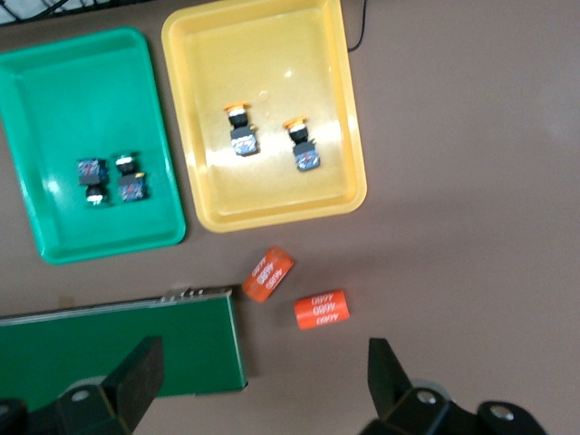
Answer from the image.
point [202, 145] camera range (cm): 55.6
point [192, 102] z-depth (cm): 54.3
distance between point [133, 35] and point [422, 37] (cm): 43.2
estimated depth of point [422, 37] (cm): 51.9
